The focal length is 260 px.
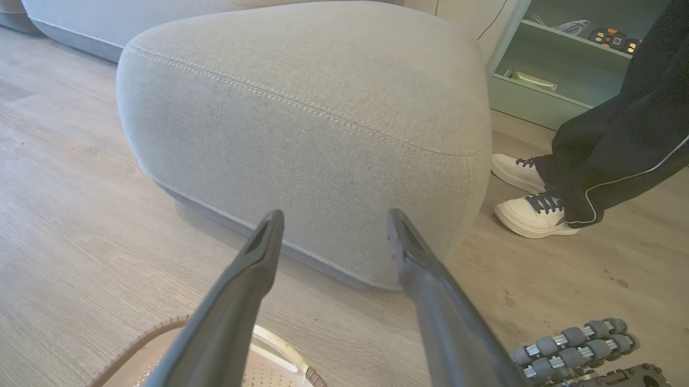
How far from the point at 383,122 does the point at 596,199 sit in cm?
67.6

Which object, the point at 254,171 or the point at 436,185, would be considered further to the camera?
the point at 254,171

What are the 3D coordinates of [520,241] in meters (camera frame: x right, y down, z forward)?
(0.476, 0.149, 0.694)

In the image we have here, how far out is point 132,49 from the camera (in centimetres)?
34.6

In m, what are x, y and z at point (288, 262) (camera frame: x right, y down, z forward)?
(-0.104, 0.149, 0.515)

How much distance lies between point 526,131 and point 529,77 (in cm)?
30.0

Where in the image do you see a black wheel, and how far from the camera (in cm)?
(570, 343), 29.8 cm

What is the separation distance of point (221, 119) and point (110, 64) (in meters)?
1.063

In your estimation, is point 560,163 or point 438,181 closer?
point 438,181

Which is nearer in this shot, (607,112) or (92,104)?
(607,112)

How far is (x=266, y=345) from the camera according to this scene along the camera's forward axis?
0.279 metres

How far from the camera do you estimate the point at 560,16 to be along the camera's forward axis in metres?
1.149

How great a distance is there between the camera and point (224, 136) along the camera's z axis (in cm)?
33.5

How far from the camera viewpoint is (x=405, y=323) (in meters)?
0.468

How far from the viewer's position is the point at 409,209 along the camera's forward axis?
29.4 cm

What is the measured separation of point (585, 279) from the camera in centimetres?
63.3

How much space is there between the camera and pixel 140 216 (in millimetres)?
533

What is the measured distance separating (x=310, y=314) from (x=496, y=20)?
1.559m
